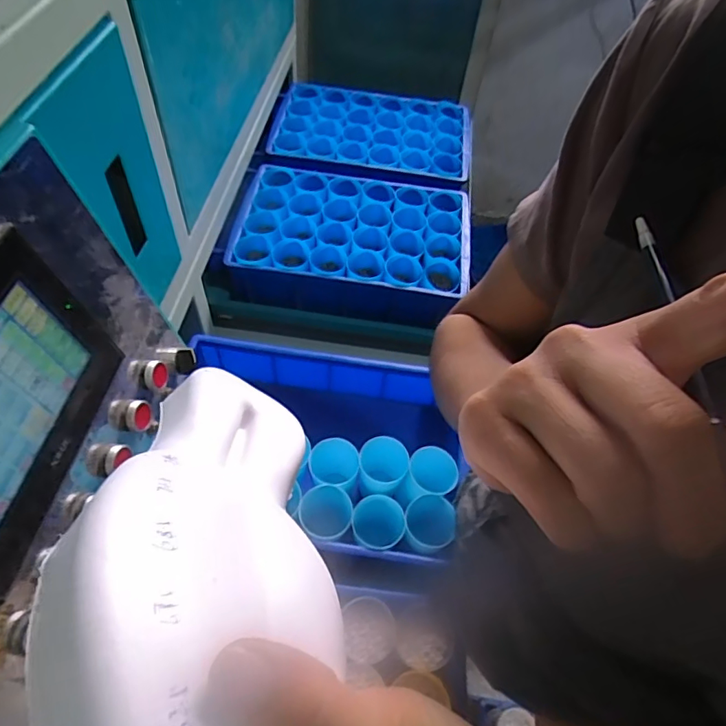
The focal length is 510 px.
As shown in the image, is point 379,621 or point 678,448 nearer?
point 678,448

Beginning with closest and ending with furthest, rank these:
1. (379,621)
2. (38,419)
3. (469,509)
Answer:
(38,419), (379,621), (469,509)

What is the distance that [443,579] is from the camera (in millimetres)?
566

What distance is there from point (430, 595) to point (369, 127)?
2.903 feet

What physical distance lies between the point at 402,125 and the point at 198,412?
37.16 inches

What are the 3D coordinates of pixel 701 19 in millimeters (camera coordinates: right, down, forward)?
(143, -145, 213)

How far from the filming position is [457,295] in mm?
818

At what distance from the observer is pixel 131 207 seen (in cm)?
53.1

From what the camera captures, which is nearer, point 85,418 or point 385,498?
point 85,418

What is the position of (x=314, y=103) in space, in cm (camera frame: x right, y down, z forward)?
(-10.1, -54.3, 105.9)

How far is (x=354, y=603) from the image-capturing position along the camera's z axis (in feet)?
1.81

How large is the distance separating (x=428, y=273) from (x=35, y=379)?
62.4cm

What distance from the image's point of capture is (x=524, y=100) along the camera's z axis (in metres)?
1.54

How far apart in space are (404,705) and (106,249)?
16.13 inches

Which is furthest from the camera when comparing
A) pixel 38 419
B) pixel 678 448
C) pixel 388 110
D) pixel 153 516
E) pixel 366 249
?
pixel 388 110

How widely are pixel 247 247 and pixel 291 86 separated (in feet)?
1.53

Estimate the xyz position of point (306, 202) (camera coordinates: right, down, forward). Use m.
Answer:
(-0.101, -0.290, 0.916)

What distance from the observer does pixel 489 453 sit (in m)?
0.16

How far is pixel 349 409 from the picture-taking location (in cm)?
81.7

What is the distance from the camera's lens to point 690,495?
0.12 metres

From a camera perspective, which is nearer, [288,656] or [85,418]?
[288,656]

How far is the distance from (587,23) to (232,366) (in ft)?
4.53

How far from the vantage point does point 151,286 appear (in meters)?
0.60
